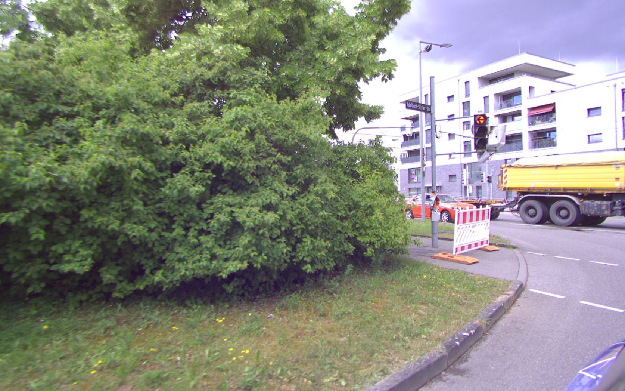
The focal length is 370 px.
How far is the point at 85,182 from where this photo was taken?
369cm

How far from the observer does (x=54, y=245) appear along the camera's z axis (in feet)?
12.5

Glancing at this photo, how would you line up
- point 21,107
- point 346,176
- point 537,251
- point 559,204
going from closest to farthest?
point 21,107 → point 346,176 → point 537,251 → point 559,204

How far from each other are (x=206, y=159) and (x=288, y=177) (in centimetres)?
128

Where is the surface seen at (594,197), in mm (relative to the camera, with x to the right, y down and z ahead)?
(11259, 83, 15456)

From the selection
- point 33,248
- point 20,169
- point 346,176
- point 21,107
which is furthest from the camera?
point 346,176

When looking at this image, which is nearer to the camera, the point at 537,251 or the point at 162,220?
the point at 162,220

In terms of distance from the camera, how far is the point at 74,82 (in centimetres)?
449

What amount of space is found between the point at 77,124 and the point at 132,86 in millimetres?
1005

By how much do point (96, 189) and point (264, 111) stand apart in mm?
2371

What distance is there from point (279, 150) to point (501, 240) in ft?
24.3

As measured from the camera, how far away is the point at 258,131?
5.44 metres

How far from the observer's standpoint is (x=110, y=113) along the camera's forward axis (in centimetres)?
472

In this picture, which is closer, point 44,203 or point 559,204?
point 44,203

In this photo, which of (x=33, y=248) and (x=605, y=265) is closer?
(x=33, y=248)

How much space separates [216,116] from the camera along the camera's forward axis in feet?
17.1

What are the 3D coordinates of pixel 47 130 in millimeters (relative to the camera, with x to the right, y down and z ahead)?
(-3179, -746, 4264)

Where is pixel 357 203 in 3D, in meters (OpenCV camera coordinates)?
(0.78, 0.13, 6.56)

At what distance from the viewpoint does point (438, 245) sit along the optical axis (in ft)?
31.8

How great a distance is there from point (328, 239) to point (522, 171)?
1547 cm

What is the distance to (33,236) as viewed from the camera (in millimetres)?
4047

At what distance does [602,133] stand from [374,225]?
47.9 m

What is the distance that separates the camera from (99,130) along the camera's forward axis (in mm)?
3803
